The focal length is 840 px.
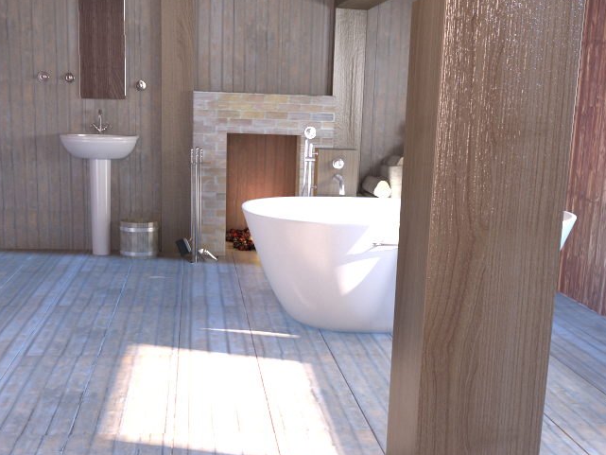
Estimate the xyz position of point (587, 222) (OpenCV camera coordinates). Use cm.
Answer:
(188, -3, 555)

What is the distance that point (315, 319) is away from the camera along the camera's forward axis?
463 cm

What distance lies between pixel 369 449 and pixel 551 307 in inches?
64.9

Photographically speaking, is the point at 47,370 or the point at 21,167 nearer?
the point at 47,370

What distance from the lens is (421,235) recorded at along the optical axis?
5.32 ft

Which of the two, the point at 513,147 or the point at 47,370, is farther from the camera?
the point at 47,370

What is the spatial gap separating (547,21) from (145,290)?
433 cm

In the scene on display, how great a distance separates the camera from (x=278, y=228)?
446 cm

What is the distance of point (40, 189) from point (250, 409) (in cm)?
396

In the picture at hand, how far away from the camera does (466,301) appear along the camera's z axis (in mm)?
1586

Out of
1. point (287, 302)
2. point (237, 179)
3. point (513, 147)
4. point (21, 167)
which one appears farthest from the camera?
point (237, 179)

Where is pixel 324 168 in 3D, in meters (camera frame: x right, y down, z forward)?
(0.14, -0.38, 5.53)

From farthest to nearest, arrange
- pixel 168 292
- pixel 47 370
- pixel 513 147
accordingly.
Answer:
pixel 168 292 → pixel 47 370 → pixel 513 147

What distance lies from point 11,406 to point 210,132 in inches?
142

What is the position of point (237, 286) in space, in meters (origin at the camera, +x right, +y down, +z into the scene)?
(-0.45, 0.40, 5.75)

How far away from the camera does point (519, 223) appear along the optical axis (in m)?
1.57

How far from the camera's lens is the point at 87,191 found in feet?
22.4

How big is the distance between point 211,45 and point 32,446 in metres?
4.37

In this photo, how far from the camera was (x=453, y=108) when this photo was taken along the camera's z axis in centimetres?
153

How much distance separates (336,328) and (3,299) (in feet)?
6.90

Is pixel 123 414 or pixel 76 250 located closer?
pixel 123 414

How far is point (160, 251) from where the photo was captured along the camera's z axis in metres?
6.93

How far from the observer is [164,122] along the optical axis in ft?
22.1
